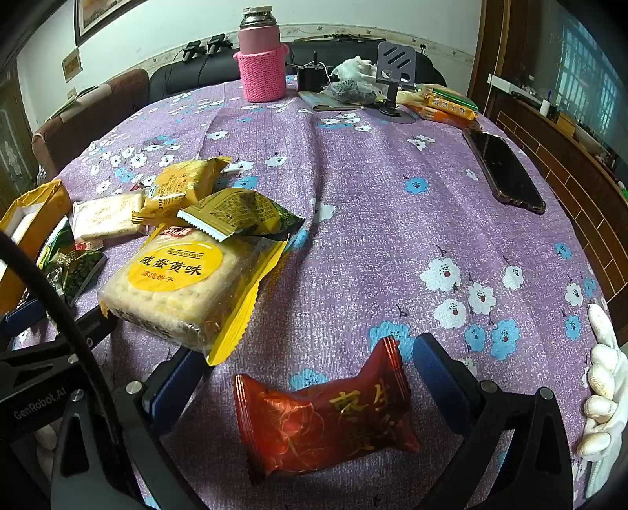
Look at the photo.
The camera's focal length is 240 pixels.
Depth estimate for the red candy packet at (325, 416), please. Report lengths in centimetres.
7.5 cm
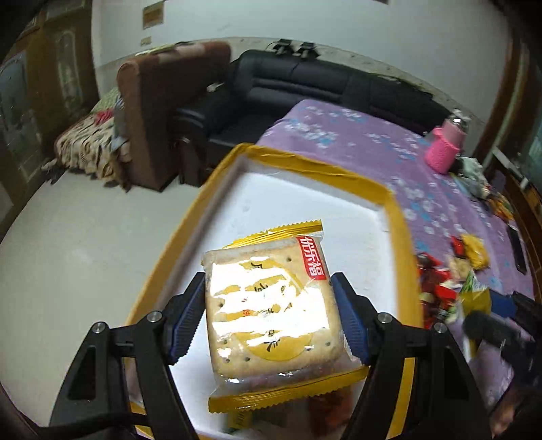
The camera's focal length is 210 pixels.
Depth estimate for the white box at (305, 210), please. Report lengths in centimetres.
25.0 cm
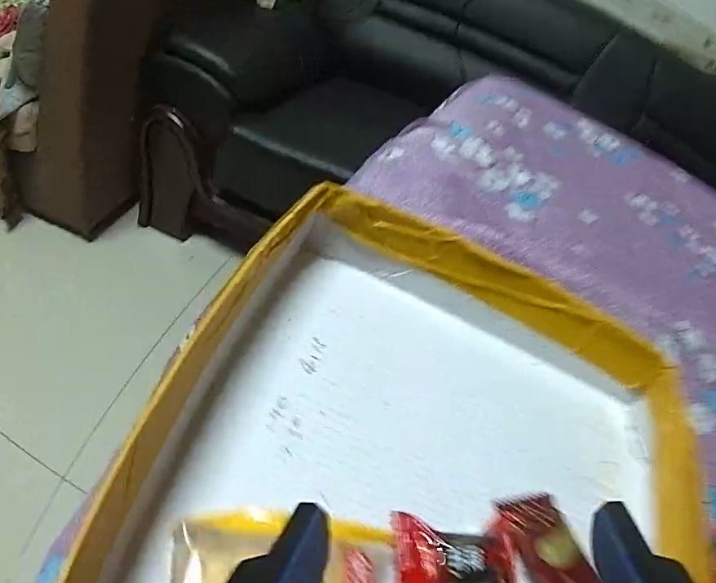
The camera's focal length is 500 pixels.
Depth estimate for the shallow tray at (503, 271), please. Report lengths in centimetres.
24.7 cm
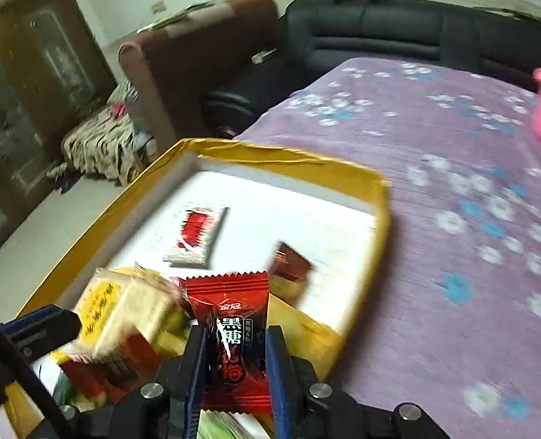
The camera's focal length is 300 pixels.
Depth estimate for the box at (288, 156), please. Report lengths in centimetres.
26.4 cm
